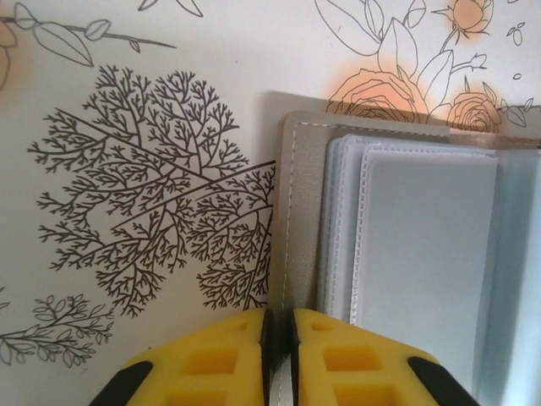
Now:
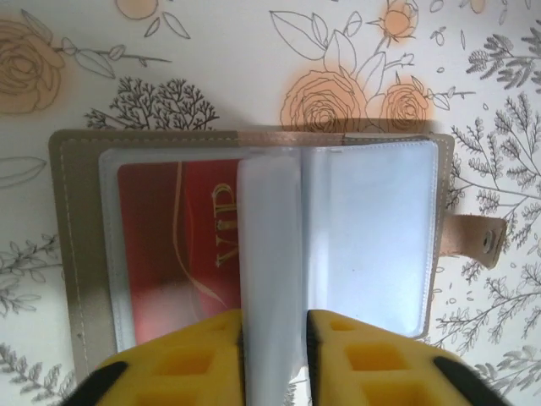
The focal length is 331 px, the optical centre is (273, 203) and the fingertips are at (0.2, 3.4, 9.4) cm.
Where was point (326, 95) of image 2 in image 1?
[380, 102]
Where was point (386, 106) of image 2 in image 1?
[452, 119]
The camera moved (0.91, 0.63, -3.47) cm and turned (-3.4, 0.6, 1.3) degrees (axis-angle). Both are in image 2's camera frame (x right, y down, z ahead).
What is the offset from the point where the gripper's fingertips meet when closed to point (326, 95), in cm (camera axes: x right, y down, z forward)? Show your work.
In image 1: (380, 102)
Lens distortion: small
Corrected for the turn = (380, 102) rotated by (3.4, -0.6, -1.3) degrees = (376, 78)
Disparity in x = 376 − 326 = 50 px
Pixels from centre = 376 − 273 = 103 px
Depth = (focal length × move right − pixels from centre × move ahead) / disparity = (331 × 0.91 − 103 × (-3.47)) / 50 = (301.21 − (-357.41)) / 50 = 658.62 / 50 = 13.2 cm
Right of the camera = (x − centre x) × depth / focal length = (326 − 273) × 13.2 / 331 = 2.1 cm
Down from the camera = (y − centre y) × depth / focal length = (95 − 203) × 13.2 / 331 = -4.3 cm
Offset = (right, down, depth) − fingertips = (2.1, -4.3, 13.2) − (0.2, 3.4, 9.4) = (1.9, -7.7, 3.8) cm
Is that point where the fingertips would close? no
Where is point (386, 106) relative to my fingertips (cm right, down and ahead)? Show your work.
In image 1: (452, 119)
Lens distortion: small
Corrected for the turn = (452, 119) rotated by (3.4, -0.6, -1.3) degrees = (448, 94)
Disparity in x = 448 − 386 = 62 px
Pixels from centre = 448 − 273 = 175 px
Depth = (focal length × move right − pixels from centre × move ahead) / disparity = (331 × 0.91 − 175 × (-3.47)) / 62 = (301.21 − (-607.25)) / 62 = 908.46 / 62 = 14.7 cm
Right of the camera = (x − centre x) × depth / focal length = (386 − 273) × 14.7 / 331 = 5.0 cm
Down from the camera = (y − centre y) × depth / focal length = (106 − 203) × 14.7 / 331 = -4.3 cm
Offset = (right, down, depth) − fingertips = (5.0, -4.3, 14.7) − (0.2, 3.4, 9.4) = (4.8, -7.7, 5.3) cm
Is that point where the fingertips would close? no
